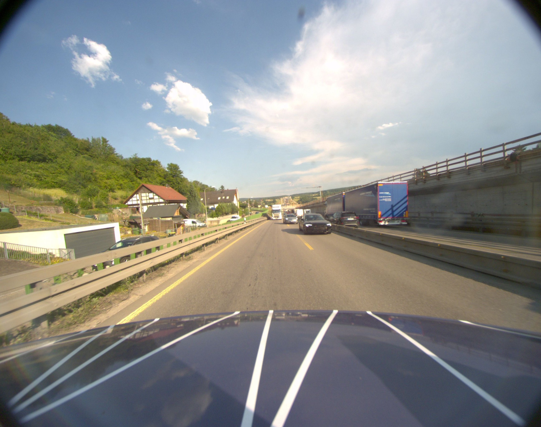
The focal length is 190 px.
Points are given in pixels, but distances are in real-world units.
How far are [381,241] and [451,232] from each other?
28.0 feet

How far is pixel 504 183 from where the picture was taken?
13.2m

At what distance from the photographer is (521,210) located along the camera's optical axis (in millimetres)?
12751

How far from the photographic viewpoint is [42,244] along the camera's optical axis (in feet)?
44.8

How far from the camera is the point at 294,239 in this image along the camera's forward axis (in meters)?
11.6

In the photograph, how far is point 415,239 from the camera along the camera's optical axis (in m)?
10.5

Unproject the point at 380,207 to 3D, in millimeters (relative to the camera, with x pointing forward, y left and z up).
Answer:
(15944, -9164, 685)

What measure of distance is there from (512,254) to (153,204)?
5036cm

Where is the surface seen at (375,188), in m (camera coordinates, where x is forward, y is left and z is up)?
(16.57, -9.08, 2.35)

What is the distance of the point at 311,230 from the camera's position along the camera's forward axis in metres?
13.8

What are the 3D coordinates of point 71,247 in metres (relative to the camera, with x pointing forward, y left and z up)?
(14.47, 15.22, -2.42)

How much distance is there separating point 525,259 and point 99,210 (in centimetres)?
4767

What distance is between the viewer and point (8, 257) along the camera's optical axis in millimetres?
12080

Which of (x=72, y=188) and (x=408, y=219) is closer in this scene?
(x=408, y=219)

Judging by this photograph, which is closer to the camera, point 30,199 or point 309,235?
point 309,235

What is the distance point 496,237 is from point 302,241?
10.6 m

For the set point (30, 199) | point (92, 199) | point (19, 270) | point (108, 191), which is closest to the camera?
point (19, 270)

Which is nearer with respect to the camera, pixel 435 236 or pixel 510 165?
pixel 435 236

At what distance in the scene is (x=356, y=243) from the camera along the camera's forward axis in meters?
9.83

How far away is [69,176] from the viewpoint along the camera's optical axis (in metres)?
40.7

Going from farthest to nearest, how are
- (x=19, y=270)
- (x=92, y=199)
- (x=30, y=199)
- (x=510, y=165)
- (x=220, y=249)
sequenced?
1. (x=92, y=199)
2. (x=30, y=199)
3. (x=510, y=165)
4. (x=19, y=270)
5. (x=220, y=249)

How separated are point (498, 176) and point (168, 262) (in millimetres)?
20418

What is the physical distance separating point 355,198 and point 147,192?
42.9 metres
